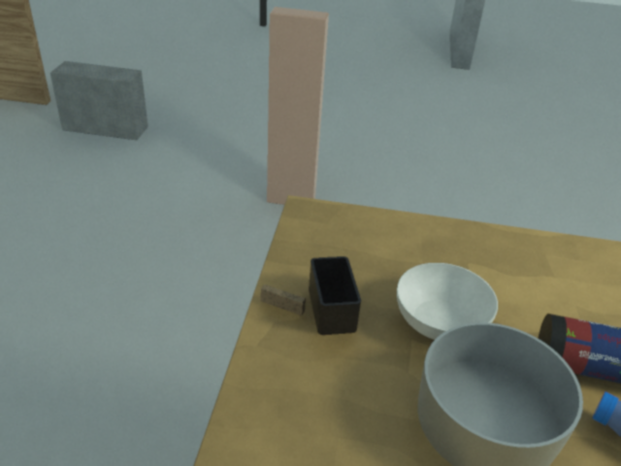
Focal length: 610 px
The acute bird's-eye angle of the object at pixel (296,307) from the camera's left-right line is 23°.
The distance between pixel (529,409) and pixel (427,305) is 0.171 meters.
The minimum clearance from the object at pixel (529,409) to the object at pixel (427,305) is 0.008 meters.
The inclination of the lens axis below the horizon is 37°.
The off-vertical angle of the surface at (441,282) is 36°.
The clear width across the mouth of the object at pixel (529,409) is 0.141 meters.
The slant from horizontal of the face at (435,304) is 3°.
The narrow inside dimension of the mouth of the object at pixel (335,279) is 0.040 meters.
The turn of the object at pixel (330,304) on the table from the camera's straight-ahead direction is 11°.
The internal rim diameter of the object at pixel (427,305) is 0.112 meters.
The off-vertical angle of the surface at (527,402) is 90°.
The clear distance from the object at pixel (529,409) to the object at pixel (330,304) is 0.095 meters.
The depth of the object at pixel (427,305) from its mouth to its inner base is 0.039 meters.
